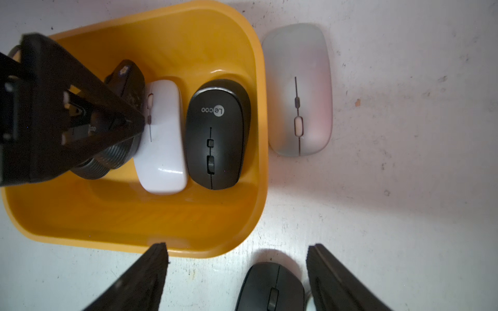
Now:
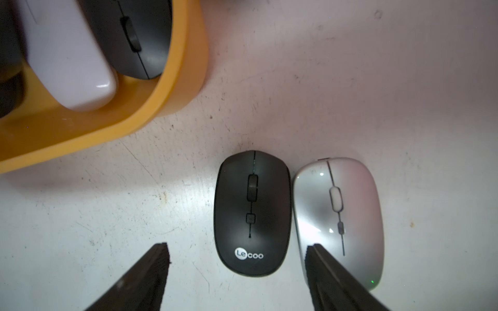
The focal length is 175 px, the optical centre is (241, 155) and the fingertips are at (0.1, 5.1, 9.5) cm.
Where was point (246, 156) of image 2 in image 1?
[271, 269]
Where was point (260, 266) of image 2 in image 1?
out of view
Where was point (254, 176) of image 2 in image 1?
[275, 291]
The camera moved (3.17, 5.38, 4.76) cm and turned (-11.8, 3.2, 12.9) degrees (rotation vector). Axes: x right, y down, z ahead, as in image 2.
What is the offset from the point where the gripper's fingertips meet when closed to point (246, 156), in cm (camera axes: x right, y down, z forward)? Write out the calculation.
Match in image 1: (271, 269)
Lens distortion: small, but non-square pixels can throw off triangulation
Depth by eye ≈ 12.8 cm
Right of the camera = (x - centre x) * depth / focal length = (246 - 241) * 12.8 / 175 = 0.4 cm
Down from the camera = (y - centre y) * depth / focal length = (156 - 155) * 12.8 / 175 = 0.1 cm
Offset = (right, down, depth) - fingertips = (0.4, 0.1, 12.8) - (0.1, 5.1, 9.5) = (0.3, -5.0, 3.3) cm
Between the fingers? no
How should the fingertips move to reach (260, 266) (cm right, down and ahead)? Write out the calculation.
Match in image 1: out of view, so can't triangulate
Depth by eye ≈ 12.8 cm
Right of the camera ≈ 1.4 cm
Down from the camera ≈ 7.6 cm
Offset = (right, down, depth) - fingertips = (1.4, 7.6, 12.8) - (0.1, 5.1, 9.5) = (1.3, 2.5, 3.3) cm
Between the fingers? no
